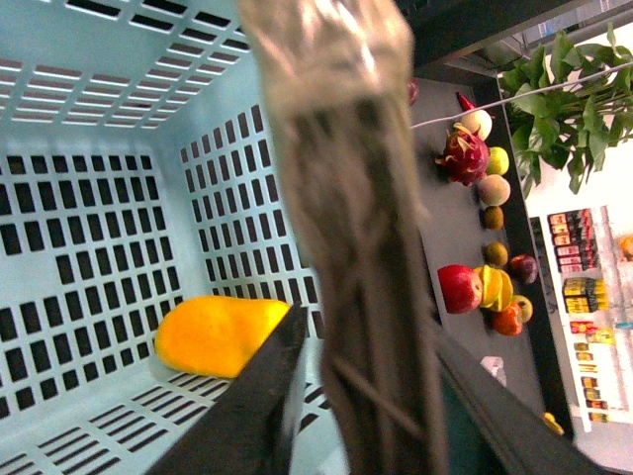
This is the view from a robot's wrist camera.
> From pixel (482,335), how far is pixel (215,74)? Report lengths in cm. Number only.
91.3
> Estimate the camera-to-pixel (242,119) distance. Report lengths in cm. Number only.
30.0
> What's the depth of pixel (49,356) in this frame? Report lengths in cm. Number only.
27.5
